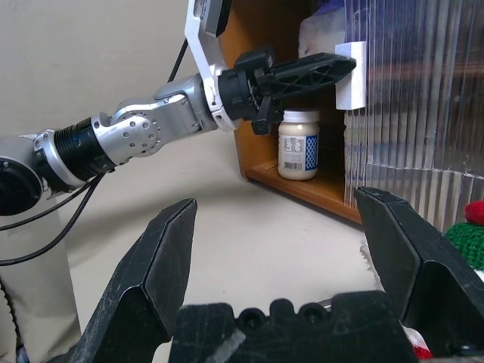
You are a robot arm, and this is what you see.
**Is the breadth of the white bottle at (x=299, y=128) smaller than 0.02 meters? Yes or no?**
no

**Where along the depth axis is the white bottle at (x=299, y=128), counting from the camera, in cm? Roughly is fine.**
It's about 38 centimeters away.

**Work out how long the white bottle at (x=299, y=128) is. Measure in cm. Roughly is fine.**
About 9 centimeters.

